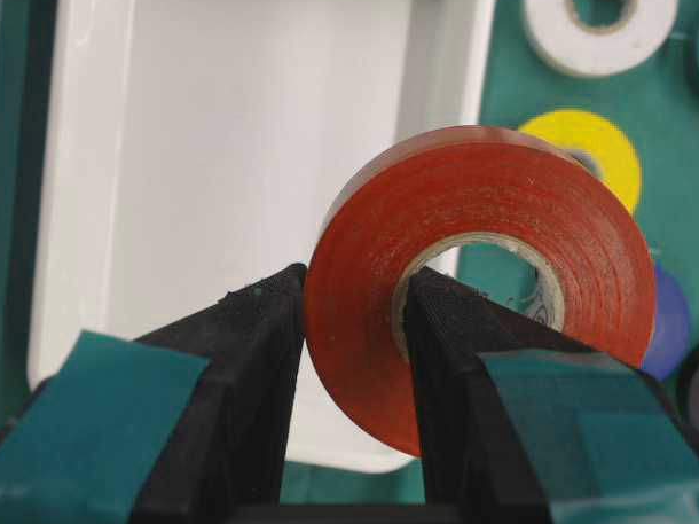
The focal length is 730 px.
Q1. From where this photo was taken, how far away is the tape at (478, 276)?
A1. 40.8 centimetres

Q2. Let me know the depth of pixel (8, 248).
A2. 42.6 centimetres

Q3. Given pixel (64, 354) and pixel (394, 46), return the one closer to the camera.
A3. Pixel (64, 354)

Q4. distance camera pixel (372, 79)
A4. 40.9 centimetres

